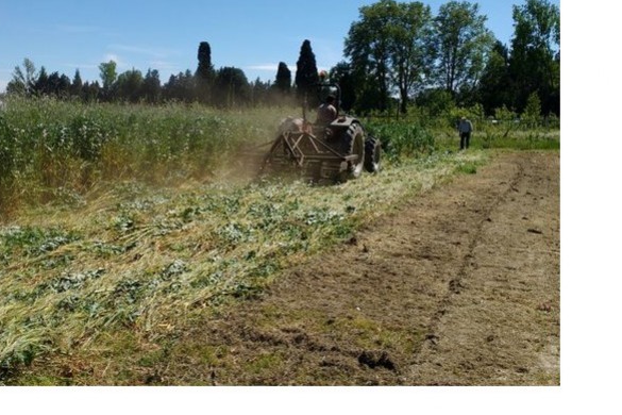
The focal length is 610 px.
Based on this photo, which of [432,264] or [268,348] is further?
[432,264]

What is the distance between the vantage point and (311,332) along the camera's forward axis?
3.72m

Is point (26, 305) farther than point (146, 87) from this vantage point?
No

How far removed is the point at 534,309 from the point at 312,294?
1.46 m

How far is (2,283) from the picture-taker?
4247mm

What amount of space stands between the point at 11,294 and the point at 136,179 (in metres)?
3.89

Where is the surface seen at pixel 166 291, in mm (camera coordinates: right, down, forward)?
(-972, 561, 4107)

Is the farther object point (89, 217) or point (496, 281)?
point (89, 217)

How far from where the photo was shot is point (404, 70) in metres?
4.67

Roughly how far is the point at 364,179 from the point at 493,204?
7.79 feet

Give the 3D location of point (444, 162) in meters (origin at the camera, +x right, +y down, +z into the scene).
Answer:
(2.53, -0.86, 11.72)

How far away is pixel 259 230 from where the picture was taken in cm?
568

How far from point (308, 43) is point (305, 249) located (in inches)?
67.4

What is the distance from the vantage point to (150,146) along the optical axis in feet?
26.3

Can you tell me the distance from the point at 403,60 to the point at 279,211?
2.39m

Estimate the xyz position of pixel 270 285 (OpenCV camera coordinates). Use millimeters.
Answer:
(-287, 552, 4361)

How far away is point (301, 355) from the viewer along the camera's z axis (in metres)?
3.45

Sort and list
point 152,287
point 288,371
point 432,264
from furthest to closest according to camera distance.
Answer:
1. point 432,264
2. point 152,287
3. point 288,371

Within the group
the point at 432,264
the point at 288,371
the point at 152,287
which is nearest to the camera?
the point at 288,371

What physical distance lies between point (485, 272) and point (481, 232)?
4.56 ft

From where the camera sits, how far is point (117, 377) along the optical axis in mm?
3239

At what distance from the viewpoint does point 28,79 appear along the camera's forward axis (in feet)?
15.4

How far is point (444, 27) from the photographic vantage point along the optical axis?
179 inches
